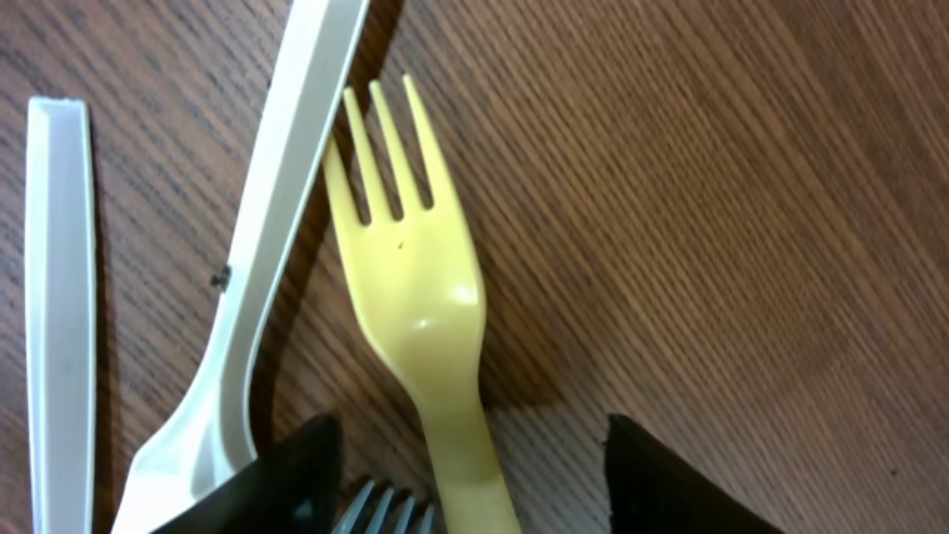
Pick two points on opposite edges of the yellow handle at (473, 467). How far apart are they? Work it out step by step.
Real size ≈ 1.3 cm
Edge pixels: (436, 477), (497, 462)
Size in pixels = √((497 − 436)² + (477 − 462)²) = 63 px
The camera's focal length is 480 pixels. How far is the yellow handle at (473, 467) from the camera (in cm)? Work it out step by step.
Distance = focal length × real size / size in pixels = 480 × 1.3 / 63 = 9.9 cm
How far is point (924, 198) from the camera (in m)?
0.12
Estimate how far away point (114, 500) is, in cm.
9.2
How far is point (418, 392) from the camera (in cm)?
9.6
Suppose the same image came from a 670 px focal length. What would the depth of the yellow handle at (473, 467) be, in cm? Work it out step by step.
Distance = focal length × real size / size in pixels = 670 × 1.3 / 63 = 13.8 cm
